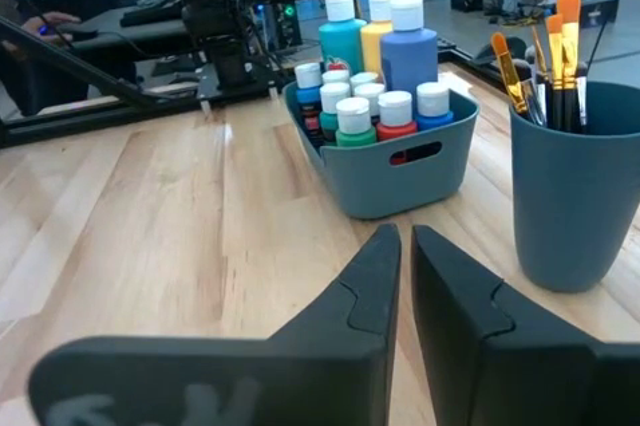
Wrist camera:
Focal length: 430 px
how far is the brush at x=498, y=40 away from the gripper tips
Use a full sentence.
The separation between the fingertips and the brush at x=498, y=40 measures 0.192 m.
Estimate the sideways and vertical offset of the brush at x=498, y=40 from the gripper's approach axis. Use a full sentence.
The sideways and vertical offset from the gripper's axis to the brush at x=498, y=40 is 0.065 m to the right and 0.053 m up.
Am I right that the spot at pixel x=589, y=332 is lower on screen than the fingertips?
Yes.
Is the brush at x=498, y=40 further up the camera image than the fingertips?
Yes.
